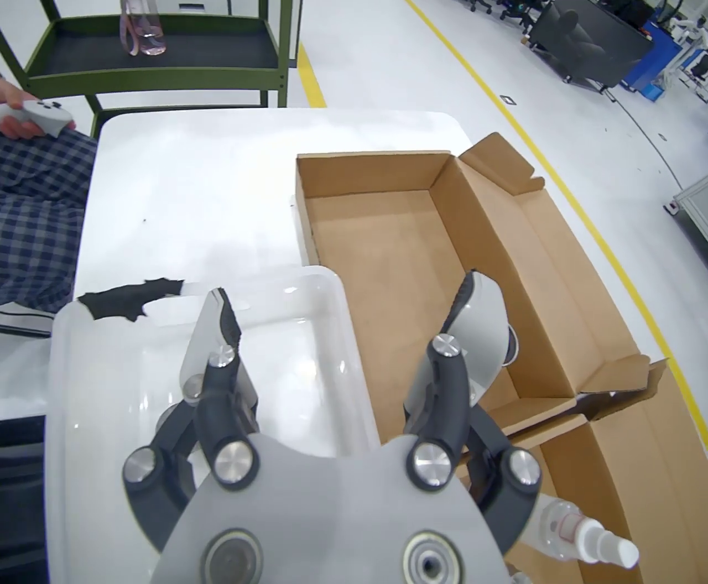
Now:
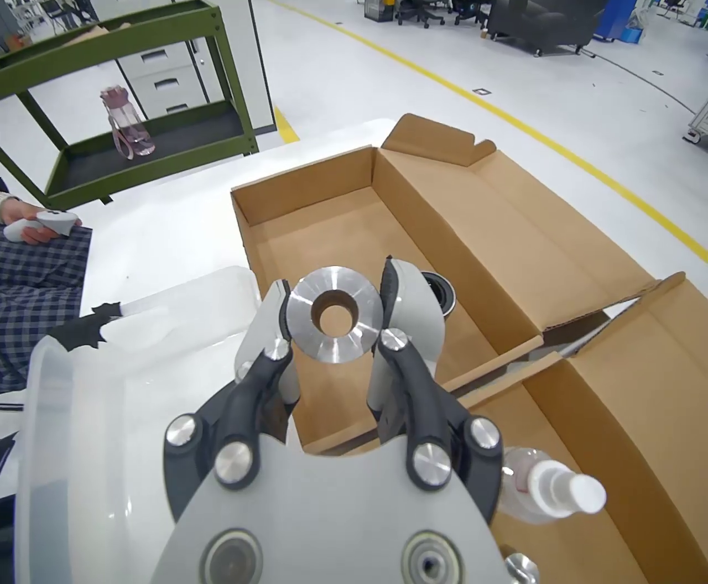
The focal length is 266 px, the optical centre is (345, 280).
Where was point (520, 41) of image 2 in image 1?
[554, 60]
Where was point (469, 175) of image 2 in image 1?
[515, 206]
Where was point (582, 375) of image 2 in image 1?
[597, 438]
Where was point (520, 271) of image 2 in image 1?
[562, 330]
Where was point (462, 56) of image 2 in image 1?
[499, 55]
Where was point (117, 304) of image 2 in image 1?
[179, 282]
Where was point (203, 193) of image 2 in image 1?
[242, 139]
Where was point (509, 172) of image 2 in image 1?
[549, 215]
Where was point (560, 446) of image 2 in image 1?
[550, 481]
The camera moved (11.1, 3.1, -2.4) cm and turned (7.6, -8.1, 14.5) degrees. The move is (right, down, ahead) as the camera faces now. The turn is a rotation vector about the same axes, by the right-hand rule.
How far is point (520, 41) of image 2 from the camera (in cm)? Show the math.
In image 1: (554, 60)
Lens distortion: too large to triangulate
Depth by eye ≈ 292.0 cm
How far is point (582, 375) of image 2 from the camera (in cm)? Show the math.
In image 1: (597, 438)
Lens distortion: too large to triangulate
Depth by eye ≈ 19.2 cm
